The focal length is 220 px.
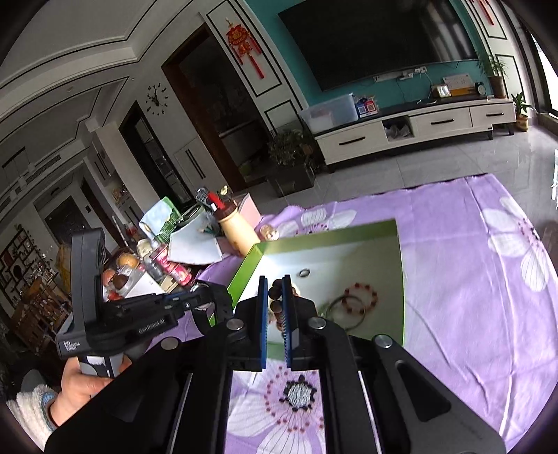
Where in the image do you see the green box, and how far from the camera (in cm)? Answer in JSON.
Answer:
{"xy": [244, 276], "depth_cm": 39.5}

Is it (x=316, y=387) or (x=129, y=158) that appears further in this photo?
(x=129, y=158)

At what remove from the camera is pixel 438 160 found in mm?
1231

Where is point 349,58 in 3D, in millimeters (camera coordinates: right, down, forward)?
(649, -1473, 1368)

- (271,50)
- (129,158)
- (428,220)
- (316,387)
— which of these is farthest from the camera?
(129,158)

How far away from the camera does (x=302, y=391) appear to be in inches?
8.56

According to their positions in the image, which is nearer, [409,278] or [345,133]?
[409,278]

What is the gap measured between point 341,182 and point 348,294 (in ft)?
4.960

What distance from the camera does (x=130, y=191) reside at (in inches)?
124.46

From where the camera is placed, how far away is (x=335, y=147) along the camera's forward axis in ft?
5.647

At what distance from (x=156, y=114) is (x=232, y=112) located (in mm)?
1408

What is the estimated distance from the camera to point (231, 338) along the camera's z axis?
71mm

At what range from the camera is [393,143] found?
4.913ft

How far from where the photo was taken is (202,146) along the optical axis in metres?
2.593

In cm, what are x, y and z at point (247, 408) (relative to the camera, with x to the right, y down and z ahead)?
(-3.9, 25.4, 22.0)

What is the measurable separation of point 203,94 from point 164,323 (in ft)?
12.690

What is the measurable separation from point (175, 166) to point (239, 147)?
1079 millimetres

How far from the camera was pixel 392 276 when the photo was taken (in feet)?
0.970
